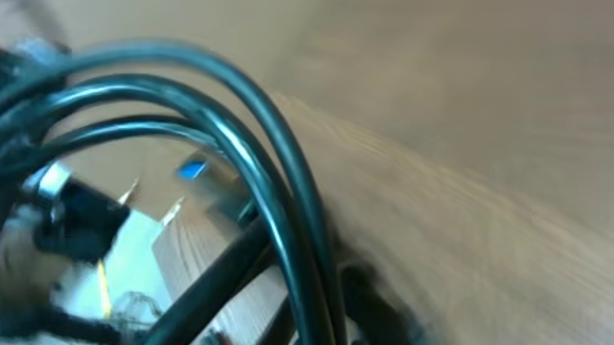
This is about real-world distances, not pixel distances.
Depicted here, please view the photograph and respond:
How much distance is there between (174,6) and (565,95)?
732 mm

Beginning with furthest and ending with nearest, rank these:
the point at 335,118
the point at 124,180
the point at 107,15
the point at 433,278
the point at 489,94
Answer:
the point at 124,180 → the point at 107,15 → the point at 335,118 → the point at 489,94 → the point at 433,278

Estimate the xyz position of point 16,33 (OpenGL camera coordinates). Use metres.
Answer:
(-0.487, 0.233, -0.833)

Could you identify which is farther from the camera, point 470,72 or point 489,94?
point 470,72

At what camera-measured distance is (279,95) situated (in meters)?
0.973

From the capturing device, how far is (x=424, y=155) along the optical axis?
57.9 cm

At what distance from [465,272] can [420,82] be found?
31.1 centimetres

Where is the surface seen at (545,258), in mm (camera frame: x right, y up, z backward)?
(215, -77, -400)

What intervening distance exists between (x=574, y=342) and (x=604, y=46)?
12.24 inches

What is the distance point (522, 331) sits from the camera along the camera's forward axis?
1.255 feet

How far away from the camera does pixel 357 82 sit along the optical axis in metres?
0.786

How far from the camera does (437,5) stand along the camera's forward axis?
733 mm

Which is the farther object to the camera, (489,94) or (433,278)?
(489,94)

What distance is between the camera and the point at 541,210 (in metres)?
0.427

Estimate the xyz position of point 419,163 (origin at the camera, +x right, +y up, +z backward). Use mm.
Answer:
(142, 12, -581)

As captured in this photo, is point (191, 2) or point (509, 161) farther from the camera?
point (191, 2)

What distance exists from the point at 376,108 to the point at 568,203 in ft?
1.140

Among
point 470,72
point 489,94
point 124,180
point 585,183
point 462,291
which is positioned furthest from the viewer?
point 124,180

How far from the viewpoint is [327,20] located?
1.000 metres

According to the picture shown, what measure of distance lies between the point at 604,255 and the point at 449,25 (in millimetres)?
430

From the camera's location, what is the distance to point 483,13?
64.2 centimetres

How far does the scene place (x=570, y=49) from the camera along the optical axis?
1.640ft

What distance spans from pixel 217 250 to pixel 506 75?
0.545 metres
